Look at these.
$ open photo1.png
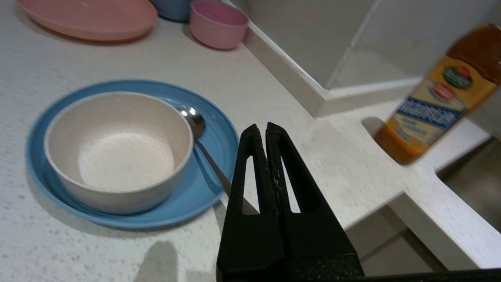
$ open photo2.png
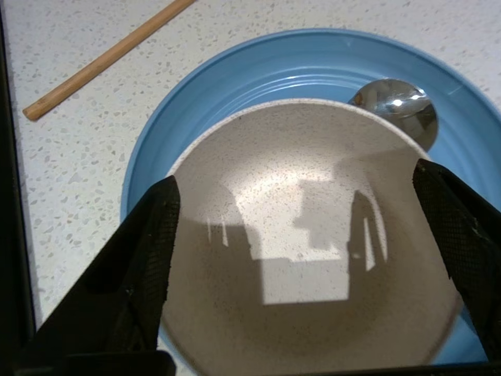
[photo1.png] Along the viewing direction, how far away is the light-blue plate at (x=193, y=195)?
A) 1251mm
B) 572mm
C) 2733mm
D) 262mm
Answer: D)
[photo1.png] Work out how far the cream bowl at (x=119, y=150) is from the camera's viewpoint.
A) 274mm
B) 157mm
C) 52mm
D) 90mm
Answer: A)
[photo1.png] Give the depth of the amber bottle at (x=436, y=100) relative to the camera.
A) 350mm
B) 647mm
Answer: A)
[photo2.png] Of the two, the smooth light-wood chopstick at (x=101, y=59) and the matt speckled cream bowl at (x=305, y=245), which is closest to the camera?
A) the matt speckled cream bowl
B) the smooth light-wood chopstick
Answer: A)
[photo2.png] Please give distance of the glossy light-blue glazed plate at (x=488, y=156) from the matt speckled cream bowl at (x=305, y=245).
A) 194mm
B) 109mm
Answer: B)
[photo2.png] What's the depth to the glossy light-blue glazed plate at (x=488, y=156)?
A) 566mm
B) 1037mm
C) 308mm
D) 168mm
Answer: D)
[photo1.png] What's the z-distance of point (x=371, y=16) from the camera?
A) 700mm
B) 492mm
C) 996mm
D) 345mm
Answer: D)
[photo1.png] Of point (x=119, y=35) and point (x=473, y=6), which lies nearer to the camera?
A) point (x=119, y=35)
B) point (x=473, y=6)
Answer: A)
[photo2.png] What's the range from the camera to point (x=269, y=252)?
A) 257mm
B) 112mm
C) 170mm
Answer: C)
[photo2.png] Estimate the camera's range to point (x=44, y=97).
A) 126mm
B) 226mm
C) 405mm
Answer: B)
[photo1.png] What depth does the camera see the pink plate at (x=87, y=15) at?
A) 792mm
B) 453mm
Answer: B)
